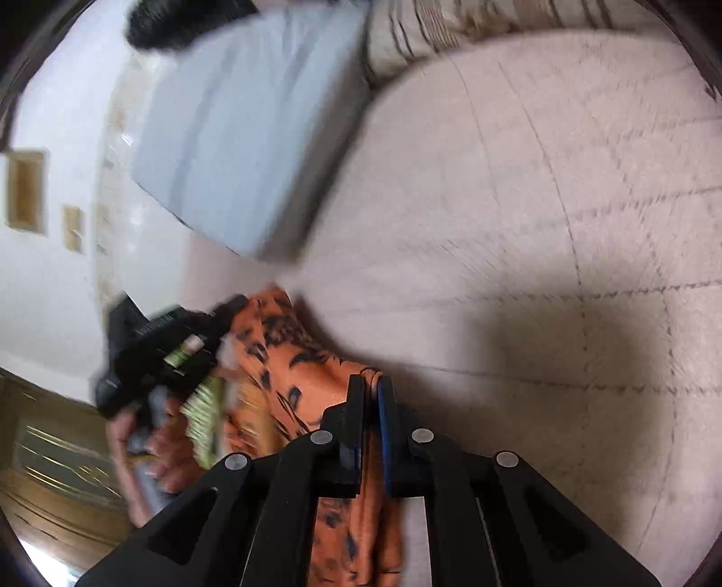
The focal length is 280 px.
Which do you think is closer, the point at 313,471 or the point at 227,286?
the point at 313,471

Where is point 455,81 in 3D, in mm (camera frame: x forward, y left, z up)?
(143, -65, 162)

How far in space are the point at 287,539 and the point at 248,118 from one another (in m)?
0.33

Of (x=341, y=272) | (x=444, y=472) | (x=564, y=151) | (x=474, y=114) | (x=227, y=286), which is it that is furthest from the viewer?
(x=227, y=286)

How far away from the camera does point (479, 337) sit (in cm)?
11.1

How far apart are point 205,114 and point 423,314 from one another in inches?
13.70

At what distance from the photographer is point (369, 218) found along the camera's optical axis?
21.2 cm

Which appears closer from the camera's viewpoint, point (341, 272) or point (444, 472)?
point (444, 472)

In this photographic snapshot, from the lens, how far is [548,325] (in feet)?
0.28

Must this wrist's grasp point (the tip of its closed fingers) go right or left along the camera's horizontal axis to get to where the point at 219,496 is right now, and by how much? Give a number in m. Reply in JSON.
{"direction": "left", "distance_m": 0.035}

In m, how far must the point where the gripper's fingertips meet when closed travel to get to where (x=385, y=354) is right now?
0.04

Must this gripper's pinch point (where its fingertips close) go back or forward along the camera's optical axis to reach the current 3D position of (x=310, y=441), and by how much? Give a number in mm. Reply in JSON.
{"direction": "back", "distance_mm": 55}

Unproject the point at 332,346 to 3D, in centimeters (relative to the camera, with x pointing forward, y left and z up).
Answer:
(23.0, 2.7, -3.3)

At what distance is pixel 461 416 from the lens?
0.367 ft

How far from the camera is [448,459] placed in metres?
0.07

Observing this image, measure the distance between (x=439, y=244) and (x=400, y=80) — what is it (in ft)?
0.69

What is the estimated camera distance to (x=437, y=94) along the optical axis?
0.16m

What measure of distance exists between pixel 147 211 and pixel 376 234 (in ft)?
2.48

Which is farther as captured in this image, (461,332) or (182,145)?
(182,145)

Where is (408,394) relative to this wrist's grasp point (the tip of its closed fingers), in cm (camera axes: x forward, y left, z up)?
(1.4, -2.3, -1.1)

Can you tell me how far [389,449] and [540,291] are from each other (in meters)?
0.08

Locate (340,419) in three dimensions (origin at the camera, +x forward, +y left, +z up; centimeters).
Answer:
(9.0, 0.8, -3.9)

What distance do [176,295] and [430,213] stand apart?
94.7 centimetres

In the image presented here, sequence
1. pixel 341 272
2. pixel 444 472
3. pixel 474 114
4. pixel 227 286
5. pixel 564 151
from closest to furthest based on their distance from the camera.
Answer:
pixel 444 472, pixel 564 151, pixel 474 114, pixel 341 272, pixel 227 286

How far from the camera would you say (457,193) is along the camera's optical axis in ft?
0.44

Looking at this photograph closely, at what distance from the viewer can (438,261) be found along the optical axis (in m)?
0.14

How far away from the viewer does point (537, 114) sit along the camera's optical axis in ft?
0.30
